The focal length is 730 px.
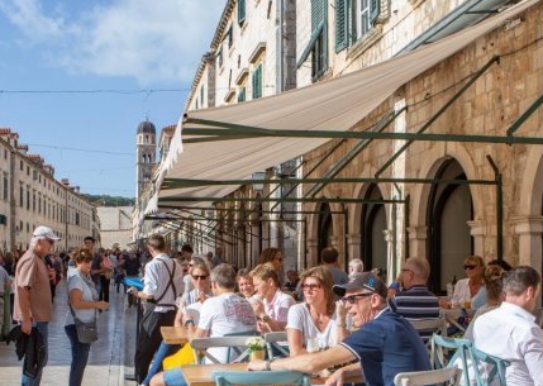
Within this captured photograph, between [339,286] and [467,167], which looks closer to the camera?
[339,286]

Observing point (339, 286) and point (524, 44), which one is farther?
point (524, 44)

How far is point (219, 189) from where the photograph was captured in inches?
543

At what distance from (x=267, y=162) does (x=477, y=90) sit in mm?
3219

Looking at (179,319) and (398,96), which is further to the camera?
(398,96)

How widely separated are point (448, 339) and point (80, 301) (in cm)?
376

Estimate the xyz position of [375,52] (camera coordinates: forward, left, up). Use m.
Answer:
(11.27, -1.56, 2.10)

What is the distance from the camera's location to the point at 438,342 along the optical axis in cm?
441

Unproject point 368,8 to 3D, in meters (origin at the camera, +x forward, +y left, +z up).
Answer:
(11.31, -1.46, 2.77)

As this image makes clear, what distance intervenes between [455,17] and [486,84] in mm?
988

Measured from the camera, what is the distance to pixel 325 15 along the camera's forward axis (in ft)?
44.5

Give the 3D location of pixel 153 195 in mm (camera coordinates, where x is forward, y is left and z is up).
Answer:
(10222, 1638, -40)

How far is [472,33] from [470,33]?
0.02 m

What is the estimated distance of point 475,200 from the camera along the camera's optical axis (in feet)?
27.1

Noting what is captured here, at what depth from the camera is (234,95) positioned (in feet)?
78.8

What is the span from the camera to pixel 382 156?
11.4m

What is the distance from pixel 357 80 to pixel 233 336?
111 inches

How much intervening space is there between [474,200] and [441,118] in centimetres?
146

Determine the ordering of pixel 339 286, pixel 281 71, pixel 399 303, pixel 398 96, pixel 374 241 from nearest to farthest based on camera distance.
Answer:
pixel 339 286 < pixel 399 303 < pixel 398 96 < pixel 374 241 < pixel 281 71

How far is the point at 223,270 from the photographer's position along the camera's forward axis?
5.62 meters

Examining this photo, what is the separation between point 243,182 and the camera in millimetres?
8480

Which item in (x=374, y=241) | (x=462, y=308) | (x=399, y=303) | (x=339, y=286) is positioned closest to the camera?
(x=339, y=286)

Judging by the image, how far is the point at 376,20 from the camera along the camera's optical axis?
11.0 meters
